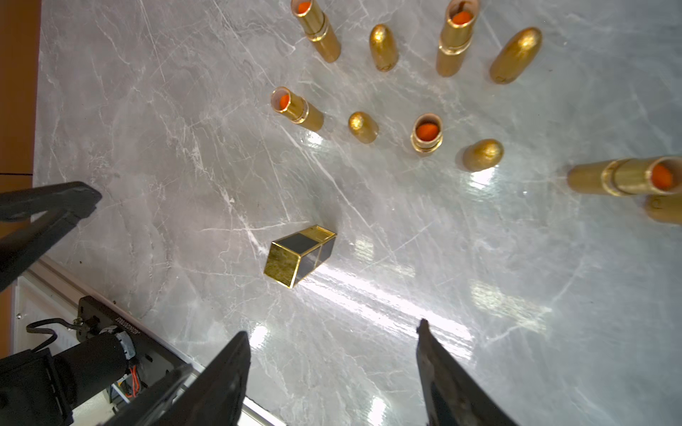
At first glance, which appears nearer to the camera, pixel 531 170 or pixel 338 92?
pixel 531 170

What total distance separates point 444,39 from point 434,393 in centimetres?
17.0

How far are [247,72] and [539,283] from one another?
30.3 centimetres

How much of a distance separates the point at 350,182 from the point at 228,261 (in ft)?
0.531

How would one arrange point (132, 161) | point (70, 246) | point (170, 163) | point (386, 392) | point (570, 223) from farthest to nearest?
point (70, 246), point (132, 161), point (170, 163), point (386, 392), point (570, 223)

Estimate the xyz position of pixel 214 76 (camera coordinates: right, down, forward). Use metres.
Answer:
(-0.127, -0.131, 0.255)

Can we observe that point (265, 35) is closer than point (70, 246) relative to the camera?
Yes

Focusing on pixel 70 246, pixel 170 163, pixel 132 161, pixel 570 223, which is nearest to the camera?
pixel 570 223

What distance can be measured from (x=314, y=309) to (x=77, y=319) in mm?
381

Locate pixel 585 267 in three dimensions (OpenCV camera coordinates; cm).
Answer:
(17.3, 3.8, 16.3)

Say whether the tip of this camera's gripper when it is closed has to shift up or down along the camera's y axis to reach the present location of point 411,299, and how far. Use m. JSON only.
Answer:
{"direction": "down", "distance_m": 0.022}

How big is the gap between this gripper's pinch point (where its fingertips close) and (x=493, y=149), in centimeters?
13.6

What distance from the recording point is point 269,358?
0.845 feet

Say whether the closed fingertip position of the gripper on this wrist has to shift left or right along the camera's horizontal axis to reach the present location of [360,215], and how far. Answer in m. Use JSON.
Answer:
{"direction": "right", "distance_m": 0.023}

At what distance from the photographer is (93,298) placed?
35.2cm

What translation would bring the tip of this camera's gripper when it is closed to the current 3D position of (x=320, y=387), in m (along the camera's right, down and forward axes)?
(-0.014, 0.117, 0.144)

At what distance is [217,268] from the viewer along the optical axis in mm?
272

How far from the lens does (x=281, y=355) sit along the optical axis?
0.826 feet

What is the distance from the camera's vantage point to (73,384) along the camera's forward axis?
0.888 ft

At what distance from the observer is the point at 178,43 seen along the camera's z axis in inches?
10.54

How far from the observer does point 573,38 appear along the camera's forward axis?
6.19 inches

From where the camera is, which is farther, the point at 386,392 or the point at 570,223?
the point at 386,392

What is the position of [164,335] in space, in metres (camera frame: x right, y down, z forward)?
(-0.220, 0.154, 0.310)

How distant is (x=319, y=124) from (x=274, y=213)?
0.093 meters

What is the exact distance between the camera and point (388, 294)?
210mm

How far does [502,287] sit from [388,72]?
7.14 inches

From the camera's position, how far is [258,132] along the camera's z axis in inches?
9.51
